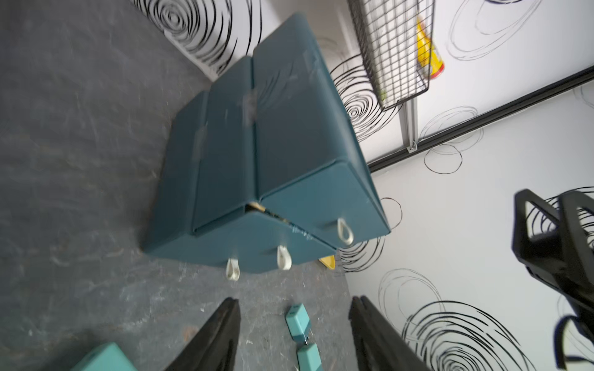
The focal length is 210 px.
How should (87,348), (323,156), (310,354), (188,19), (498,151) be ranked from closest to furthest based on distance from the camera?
(323,156) < (87,348) < (310,354) < (188,19) < (498,151)

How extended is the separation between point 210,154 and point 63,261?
5.47 inches

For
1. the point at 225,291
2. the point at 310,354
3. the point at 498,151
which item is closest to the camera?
the point at 225,291

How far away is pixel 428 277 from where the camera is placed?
69.2 cm

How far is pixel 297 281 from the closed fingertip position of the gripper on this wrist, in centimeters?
39.2

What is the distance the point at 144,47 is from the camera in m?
0.31

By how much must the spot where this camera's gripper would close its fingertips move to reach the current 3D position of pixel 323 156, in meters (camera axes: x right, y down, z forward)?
(0.019, -0.070, 0.043)

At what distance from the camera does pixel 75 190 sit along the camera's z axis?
186 mm

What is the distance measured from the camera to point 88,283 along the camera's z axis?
17.3 centimetres

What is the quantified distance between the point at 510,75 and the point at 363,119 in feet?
1.45

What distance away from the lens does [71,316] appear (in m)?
0.16

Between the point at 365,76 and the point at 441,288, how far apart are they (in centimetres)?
65.9

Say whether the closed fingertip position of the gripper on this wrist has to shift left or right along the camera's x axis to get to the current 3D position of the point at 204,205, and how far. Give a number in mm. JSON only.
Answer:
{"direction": "left", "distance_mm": 82}

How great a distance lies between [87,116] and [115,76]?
7.4cm

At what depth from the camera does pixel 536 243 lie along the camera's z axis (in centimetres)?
26.2

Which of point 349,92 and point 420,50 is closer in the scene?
point 420,50

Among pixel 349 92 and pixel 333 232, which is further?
pixel 349 92

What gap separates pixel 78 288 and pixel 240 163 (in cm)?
15.9

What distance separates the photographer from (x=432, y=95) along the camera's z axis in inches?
25.68

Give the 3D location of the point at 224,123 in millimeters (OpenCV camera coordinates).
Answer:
(-74, -63, 217)

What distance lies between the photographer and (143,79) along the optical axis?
29.1cm

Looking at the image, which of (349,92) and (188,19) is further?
(349,92)

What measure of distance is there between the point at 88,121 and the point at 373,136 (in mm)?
772

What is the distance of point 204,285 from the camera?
0.26m

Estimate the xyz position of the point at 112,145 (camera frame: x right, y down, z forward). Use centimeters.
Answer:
(-19.9, -4.4, 22.6)

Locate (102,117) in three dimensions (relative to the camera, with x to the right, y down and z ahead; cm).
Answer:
(-21.0, -7.2, 22.7)

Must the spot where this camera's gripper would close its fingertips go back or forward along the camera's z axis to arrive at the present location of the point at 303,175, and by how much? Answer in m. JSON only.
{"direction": "forward", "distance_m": 0.046}
